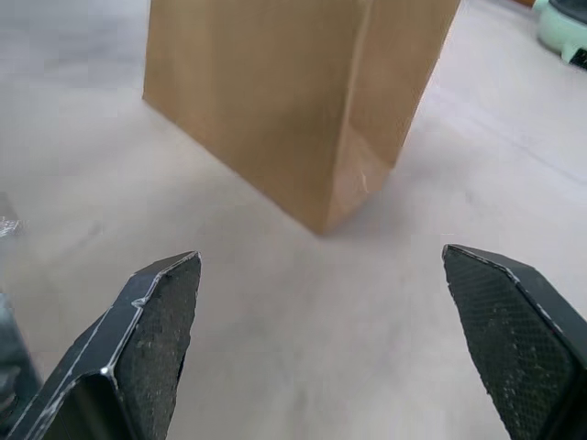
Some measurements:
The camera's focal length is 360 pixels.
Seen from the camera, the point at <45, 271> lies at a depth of 7 in.
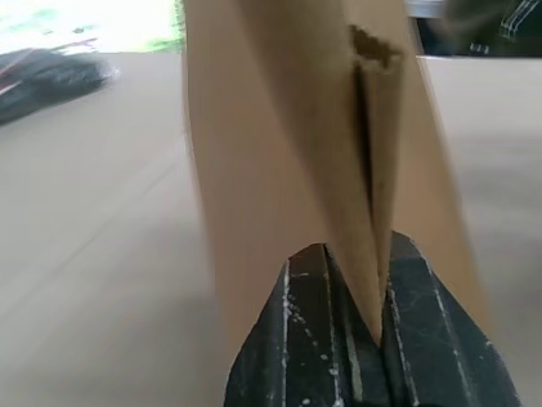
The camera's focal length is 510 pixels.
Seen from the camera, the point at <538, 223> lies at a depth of 12 in.
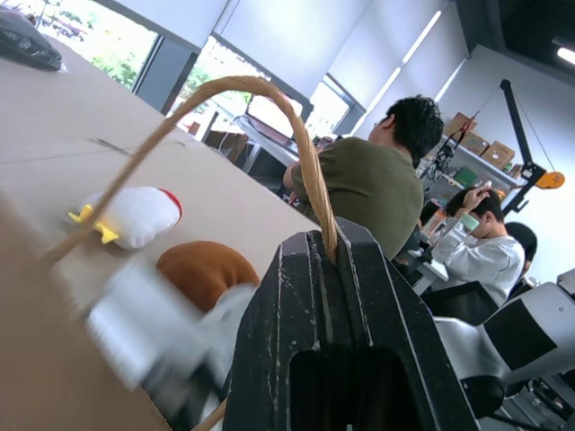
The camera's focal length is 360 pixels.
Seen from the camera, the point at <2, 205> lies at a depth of 11 in.
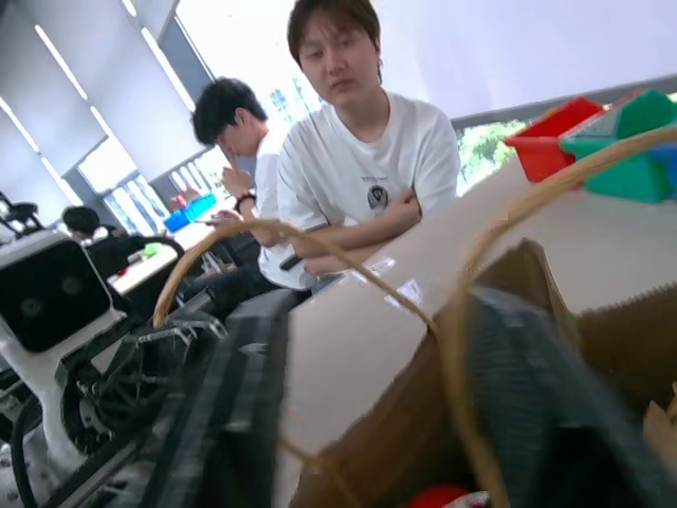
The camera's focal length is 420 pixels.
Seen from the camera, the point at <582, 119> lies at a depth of 24 in.
